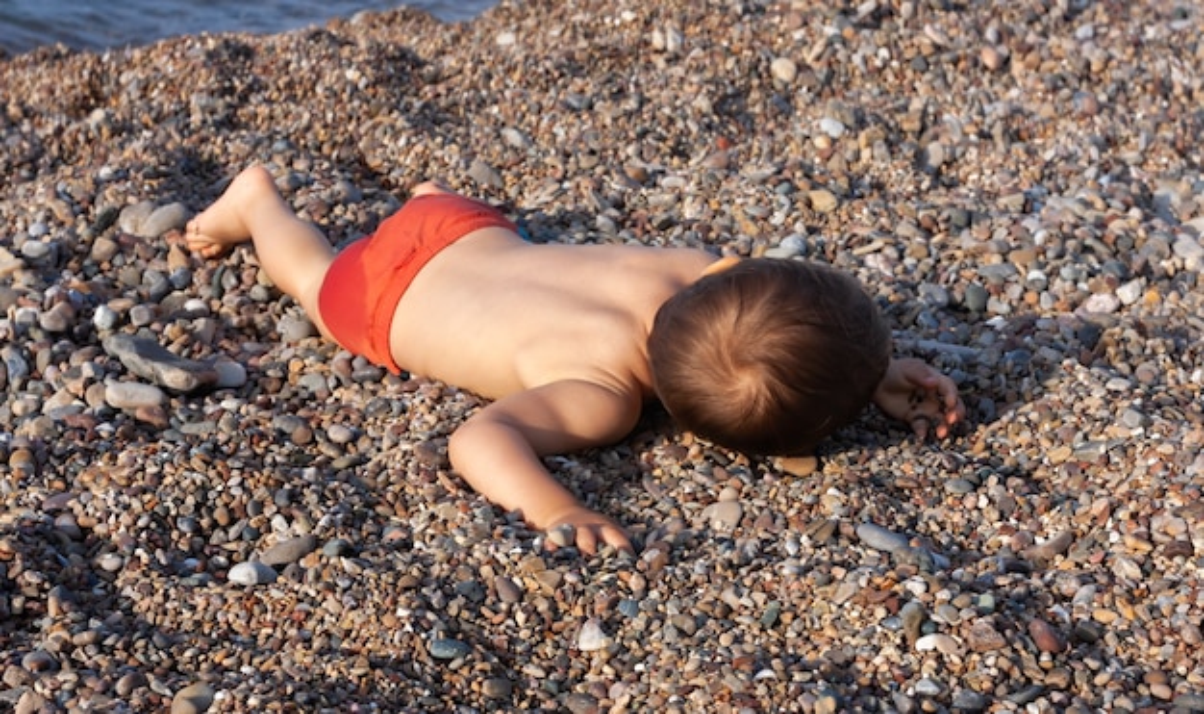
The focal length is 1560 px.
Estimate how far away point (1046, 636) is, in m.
3.164
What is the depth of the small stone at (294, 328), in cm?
473.8
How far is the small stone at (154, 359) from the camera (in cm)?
433.2
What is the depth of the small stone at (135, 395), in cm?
419.5
